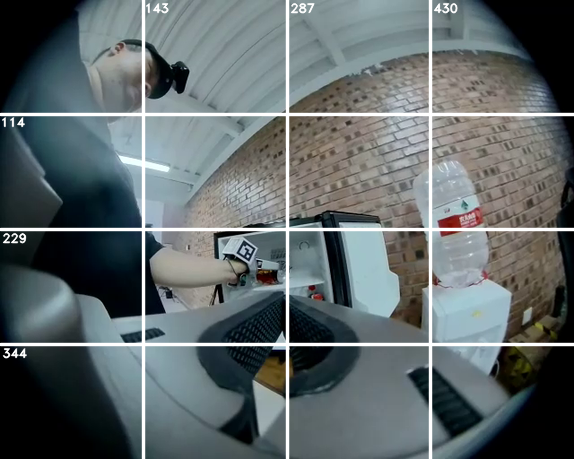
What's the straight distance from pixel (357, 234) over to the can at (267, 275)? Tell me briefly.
Around 37.0 cm.
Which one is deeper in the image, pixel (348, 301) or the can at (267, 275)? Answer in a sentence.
The can at (267, 275) is further away.
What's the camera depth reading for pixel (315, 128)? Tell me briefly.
93.5 cm from the camera.
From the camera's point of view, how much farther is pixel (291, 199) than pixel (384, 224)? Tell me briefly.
38.7 cm behind.
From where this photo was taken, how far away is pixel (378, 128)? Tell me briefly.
65.5 cm or so.
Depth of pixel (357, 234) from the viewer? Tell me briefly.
Maybe 44.3 cm.
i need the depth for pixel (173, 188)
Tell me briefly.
Maybe 257.2 cm.
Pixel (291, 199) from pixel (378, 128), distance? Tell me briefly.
~79.6 cm
